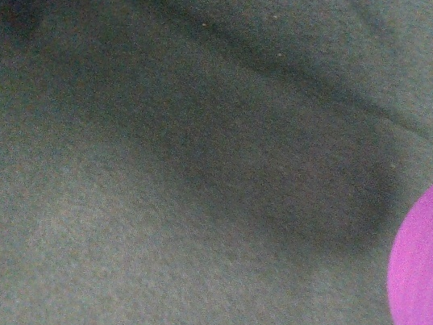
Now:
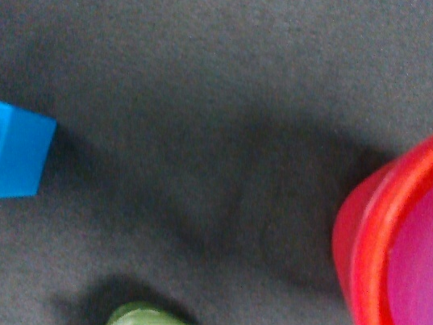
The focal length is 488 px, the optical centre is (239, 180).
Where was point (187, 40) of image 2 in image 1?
out of view
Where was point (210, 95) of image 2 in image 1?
out of view
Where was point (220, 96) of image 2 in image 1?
out of view
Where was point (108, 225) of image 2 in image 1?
out of view
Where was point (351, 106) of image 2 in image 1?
out of view
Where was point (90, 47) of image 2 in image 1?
out of view
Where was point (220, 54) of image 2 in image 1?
out of view
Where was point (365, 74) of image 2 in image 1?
out of view
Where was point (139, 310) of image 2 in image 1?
out of view
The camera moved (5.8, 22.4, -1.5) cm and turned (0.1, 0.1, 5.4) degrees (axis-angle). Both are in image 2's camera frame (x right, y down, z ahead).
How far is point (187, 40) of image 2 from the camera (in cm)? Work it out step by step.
Match in image 1: out of view, so can't triangulate
Depth ≈ 19.5 cm
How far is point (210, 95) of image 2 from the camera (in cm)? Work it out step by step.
Match in image 1: out of view, so can't triangulate
Depth ≈ 19.4 cm
